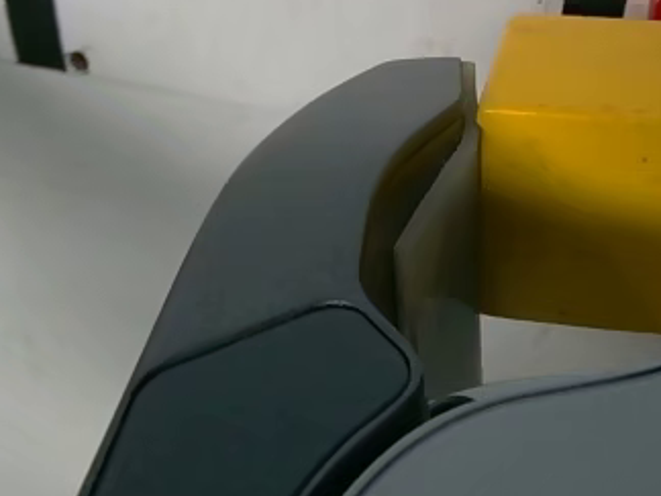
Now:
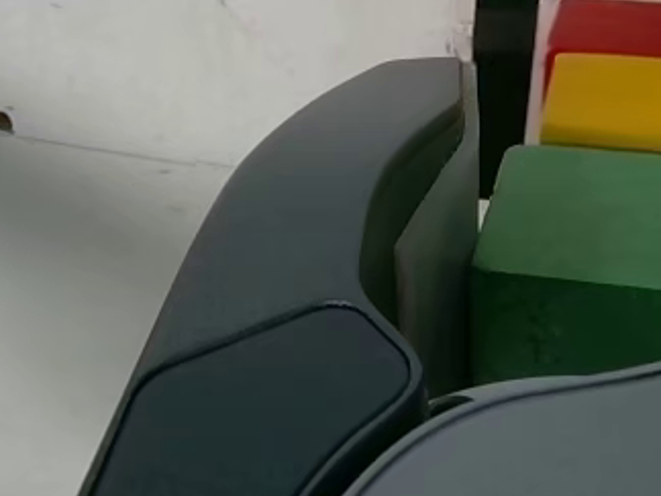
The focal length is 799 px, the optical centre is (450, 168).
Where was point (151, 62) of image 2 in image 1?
[238, 5]
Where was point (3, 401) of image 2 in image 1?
[46, 350]
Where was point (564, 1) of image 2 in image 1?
out of view
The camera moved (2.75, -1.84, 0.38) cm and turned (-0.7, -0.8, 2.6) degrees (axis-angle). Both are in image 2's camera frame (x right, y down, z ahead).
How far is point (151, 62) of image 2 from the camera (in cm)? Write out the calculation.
In image 1: (238, 5)
Lens distortion: small
Corrected for the turn = (238, 5) rotated by (0.7, 0.8, -2.6) degrees = (242, 5)
Disparity in x = 242 - 151 = 91 px
Pixels from centre = 242 - 450 = -208 px
Depth = (focal length * move right - pixels from centre * move ahead) / disparity = (799 * 2.75 - (-208) * 0.38) / 91 = (2197.25 - (-79.04)) / 91 = 2276.29 / 91 = 25.0 cm
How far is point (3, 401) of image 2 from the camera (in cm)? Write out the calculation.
In image 1: (46, 350)
Lens distortion: small
Corrected for the turn = (46, 350) rotated by (0.7, 0.8, -2.6) degrees = (69, 356)
Disparity in x = 69 - 3 = 66 px
Pixels from centre = 69 - 450 = -381 px
Depth = (focal length * move right - pixels from centre * move ahead) / disparity = (799 * 2.75 - (-381) * 0.38) / 66 = (2197.25 - (-144.78)) / 66 = 2342.03 / 66 = 35.5 cm
